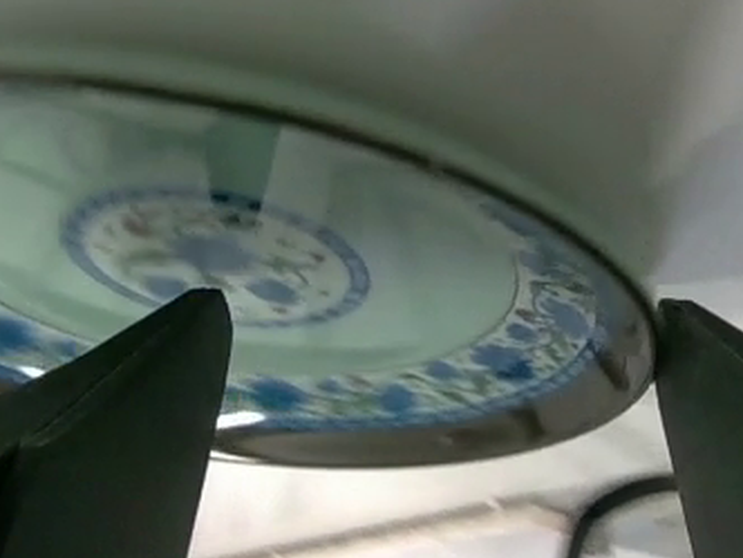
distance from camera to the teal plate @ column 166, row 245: 14.5 centimetres
